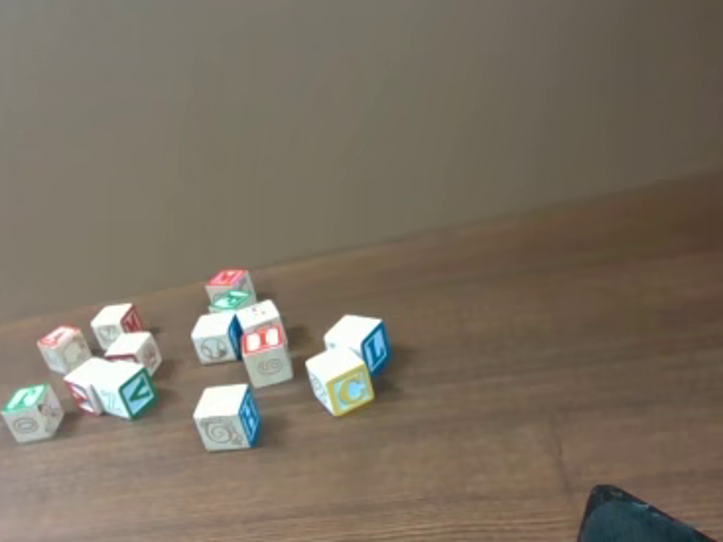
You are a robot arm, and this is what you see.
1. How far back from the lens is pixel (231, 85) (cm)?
It's about 55.9 cm away.
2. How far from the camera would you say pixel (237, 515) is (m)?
Looks like 0.347 m.
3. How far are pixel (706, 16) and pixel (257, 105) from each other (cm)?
They're about 37.1 cm apart.
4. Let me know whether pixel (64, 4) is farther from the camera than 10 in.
yes
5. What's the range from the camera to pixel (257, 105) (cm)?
56.9 cm from the camera.
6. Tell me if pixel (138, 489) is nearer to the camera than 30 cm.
no
